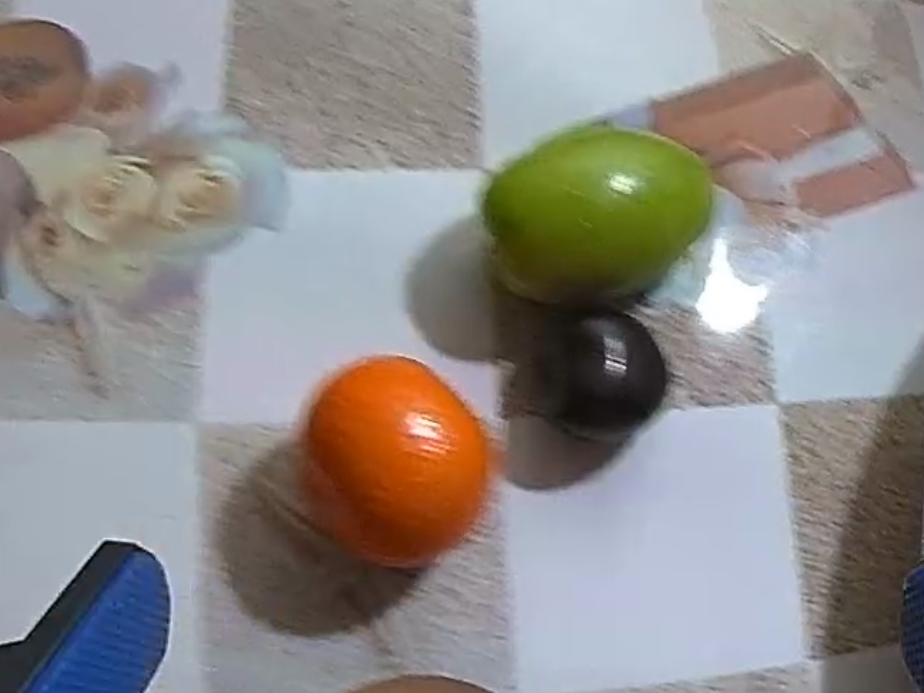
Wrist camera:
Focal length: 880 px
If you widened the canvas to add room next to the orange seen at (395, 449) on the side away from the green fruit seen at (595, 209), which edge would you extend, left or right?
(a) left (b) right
a
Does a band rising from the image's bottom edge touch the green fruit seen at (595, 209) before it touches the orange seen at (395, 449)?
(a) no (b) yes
a
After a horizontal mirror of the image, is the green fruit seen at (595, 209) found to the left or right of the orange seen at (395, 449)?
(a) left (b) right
a
